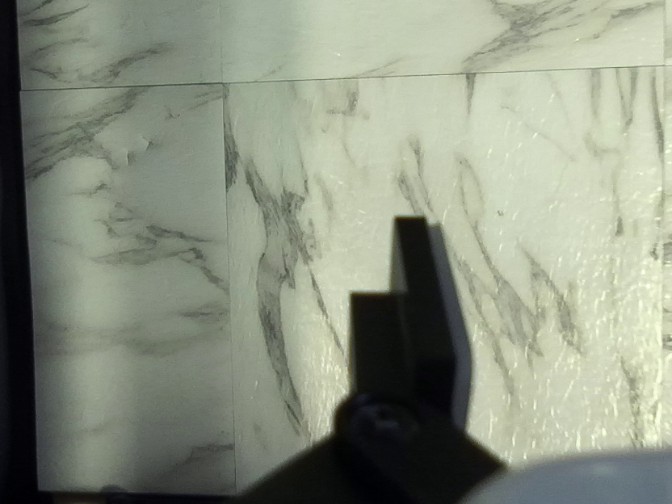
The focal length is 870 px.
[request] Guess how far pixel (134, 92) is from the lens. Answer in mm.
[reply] 643 millimetres
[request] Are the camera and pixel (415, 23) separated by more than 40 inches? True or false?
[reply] False
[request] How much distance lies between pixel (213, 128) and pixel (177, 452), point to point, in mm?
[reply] 247 millimetres
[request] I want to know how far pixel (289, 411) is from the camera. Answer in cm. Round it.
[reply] 65 centimetres
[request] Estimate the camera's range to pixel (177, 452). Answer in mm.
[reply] 662 millimetres
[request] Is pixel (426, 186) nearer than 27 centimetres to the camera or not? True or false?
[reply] False
